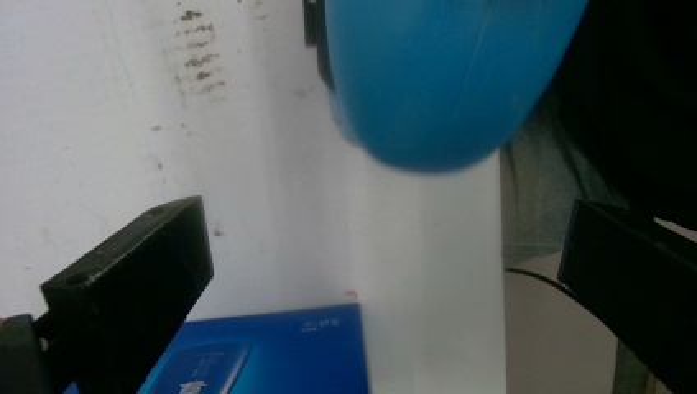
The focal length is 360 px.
Prompt: From this vantage point, how far off is point <229, 212> in cm? Return JSON.
Response: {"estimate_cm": 31.7}

Prompt: Between point <536, 187> and point <380, 238>, what's the distance in cm? Return JSON.
Response: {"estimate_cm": 21.8}

Prompt: depth of point <260, 120>
Use cm. Return JSON.
Response: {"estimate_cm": 29.9}

Prompt: I want to know how far point <620, 18> is from the camera. Use cm. Return JSON.
Response: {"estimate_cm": 32.1}

Prompt: Need depth of point <252, 68> from the camera. Use cm. Return JSON.
Response: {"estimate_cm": 28.9}

Prompt: Point <217, 368>: more than 20 centimeters from the lens or not? Return JSON.
Response: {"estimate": true}

Prompt: Which one is more distant from the lens: point <380, 238> or point <536, 187>? Return JSON.
Response: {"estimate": "point <536, 187>"}

